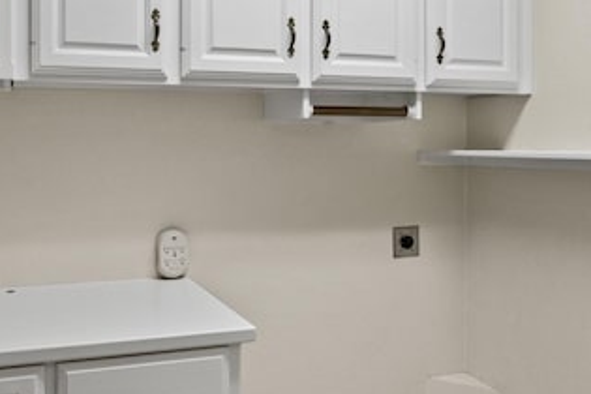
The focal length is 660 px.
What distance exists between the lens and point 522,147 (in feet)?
7.74

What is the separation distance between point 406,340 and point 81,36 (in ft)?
5.35

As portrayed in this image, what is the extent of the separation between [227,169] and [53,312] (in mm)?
772

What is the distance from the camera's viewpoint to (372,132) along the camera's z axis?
2.42m

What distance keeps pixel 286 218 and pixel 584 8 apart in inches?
44.1

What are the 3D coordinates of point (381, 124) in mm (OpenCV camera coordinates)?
(299, -262, 2426)

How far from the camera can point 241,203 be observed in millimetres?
2215

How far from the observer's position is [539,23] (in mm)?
2273

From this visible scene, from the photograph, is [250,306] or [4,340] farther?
[250,306]

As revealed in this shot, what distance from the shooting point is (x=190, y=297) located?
6.12ft

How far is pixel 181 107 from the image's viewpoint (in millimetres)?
2098

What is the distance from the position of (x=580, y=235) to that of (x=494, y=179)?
385 millimetres

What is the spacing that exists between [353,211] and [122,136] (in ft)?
2.87

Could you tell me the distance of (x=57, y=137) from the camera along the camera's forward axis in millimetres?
1929

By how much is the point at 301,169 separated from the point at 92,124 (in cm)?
74

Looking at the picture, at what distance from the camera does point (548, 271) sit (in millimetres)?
2321

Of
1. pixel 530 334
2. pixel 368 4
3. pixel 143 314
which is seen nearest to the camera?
pixel 143 314

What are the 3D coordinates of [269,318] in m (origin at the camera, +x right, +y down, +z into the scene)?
(-0.10, 0.41, 2.29)

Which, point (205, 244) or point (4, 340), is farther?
point (205, 244)

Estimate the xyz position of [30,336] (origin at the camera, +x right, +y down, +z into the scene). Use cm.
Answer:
(-59, 32, 143)

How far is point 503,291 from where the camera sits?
250cm

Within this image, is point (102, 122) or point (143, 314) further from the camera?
point (102, 122)

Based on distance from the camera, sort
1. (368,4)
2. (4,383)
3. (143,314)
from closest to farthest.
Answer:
1. (4,383)
2. (143,314)
3. (368,4)
